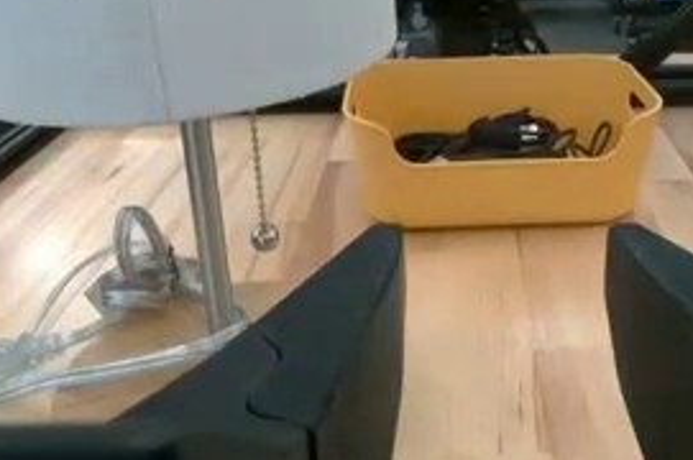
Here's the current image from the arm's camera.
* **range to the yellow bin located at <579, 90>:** 63.1cm
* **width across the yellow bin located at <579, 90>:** 18.8cm
